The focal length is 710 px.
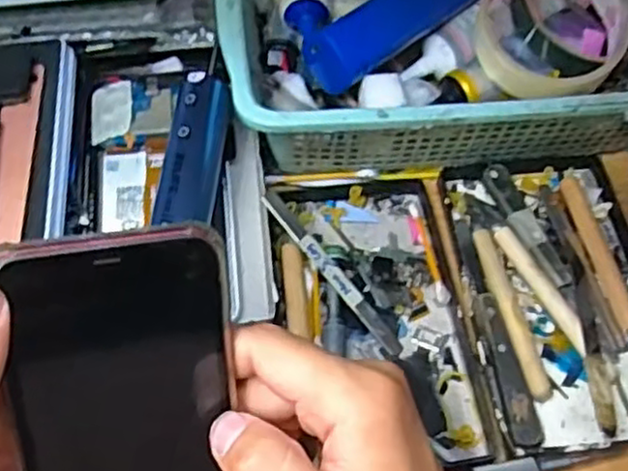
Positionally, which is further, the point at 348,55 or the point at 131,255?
the point at 348,55

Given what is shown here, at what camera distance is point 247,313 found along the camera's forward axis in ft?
1.237

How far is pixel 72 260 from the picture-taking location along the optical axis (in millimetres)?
229

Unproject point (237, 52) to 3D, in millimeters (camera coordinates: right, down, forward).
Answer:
(-42, -100, 400)

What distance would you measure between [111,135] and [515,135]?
0.233 meters

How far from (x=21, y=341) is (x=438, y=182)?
0.897 ft

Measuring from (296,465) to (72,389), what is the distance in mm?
81

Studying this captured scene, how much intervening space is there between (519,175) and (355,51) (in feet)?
0.426

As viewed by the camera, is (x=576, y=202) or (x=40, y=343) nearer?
(x=40, y=343)

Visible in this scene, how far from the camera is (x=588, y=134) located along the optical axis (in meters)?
0.425

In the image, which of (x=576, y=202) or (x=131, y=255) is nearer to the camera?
(x=131, y=255)

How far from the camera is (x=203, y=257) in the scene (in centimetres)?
24.3

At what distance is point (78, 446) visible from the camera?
248 millimetres

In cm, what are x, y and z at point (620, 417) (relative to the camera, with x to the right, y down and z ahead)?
(15.9, 9.4, 35.8)

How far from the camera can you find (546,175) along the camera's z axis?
0.438 m

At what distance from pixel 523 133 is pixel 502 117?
1.56 inches

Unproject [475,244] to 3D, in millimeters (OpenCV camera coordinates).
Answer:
(93, 5, 408)

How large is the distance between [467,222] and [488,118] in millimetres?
65

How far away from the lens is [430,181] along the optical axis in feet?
1.435

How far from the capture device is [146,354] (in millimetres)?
248

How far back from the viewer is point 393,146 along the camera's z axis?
16.51 inches
